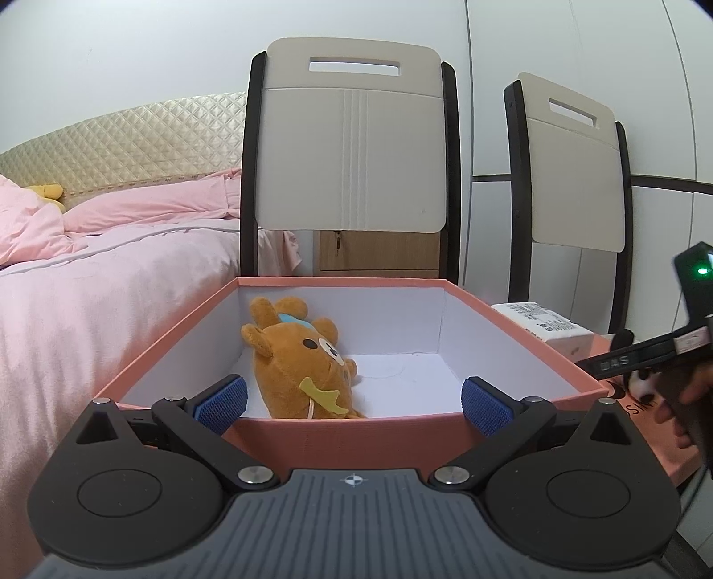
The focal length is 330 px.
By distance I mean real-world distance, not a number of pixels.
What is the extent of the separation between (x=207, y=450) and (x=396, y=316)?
411 mm

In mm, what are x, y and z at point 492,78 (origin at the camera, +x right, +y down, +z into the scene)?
(582, -924, 1079)

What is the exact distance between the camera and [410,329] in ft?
1.548

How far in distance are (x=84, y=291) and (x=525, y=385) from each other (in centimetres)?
36.7

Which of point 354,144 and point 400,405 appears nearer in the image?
point 400,405

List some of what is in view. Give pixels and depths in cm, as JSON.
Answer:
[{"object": "brown plush bear", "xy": [302, 356], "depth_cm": 27.9}, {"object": "open salmon box", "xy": [401, 427], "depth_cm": 14.5}]

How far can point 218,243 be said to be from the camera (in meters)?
0.492

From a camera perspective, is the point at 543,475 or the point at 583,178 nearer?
the point at 543,475

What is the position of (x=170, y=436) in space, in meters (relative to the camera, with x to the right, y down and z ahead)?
(-0.050, 0.037, 0.075)

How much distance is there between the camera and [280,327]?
307 millimetres

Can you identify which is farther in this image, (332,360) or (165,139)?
(165,139)

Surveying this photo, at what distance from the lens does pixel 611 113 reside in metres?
0.495

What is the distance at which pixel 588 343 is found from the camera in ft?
1.080

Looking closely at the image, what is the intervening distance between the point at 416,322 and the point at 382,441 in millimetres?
333

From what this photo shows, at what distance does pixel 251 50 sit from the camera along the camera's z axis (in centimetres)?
105.8

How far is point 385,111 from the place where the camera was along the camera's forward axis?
0.463 metres

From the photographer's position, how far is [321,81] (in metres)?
0.445

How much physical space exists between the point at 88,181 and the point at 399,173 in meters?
1.315
